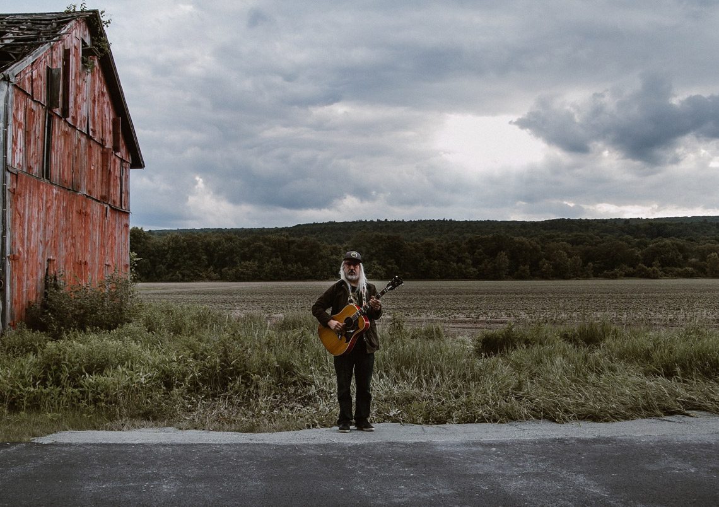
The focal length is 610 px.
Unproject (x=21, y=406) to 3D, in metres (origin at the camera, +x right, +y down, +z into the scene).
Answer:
(-4.62, 2.09, 8.37)

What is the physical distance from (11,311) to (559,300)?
111 feet

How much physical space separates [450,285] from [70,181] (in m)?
55.9

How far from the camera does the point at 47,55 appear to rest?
46.9ft

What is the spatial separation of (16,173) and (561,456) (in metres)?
11.7

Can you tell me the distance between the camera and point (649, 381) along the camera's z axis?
342 inches

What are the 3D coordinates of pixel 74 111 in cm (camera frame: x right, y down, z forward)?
(-743, -369, 1597)

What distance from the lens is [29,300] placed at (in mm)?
13203

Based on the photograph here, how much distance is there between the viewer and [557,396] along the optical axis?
819 cm

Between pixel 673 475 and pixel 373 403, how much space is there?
404 centimetres

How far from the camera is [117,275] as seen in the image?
17500 millimetres

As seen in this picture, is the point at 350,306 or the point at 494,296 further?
the point at 494,296

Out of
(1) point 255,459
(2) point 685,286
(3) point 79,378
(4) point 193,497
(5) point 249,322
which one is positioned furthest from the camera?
(2) point 685,286

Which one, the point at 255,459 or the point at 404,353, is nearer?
the point at 255,459

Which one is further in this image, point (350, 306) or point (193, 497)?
point (350, 306)

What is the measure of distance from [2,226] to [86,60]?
6888mm

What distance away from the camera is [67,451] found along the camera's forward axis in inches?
238

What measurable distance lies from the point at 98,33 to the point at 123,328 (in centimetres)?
952

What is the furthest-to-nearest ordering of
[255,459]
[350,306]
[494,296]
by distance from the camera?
[494,296], [350,306], [255,459]

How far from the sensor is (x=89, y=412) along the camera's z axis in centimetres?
805

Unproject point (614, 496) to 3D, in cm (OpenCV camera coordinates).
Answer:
(198, 189, 477)

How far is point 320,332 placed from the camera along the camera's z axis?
7.41 m

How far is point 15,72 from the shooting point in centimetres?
1262
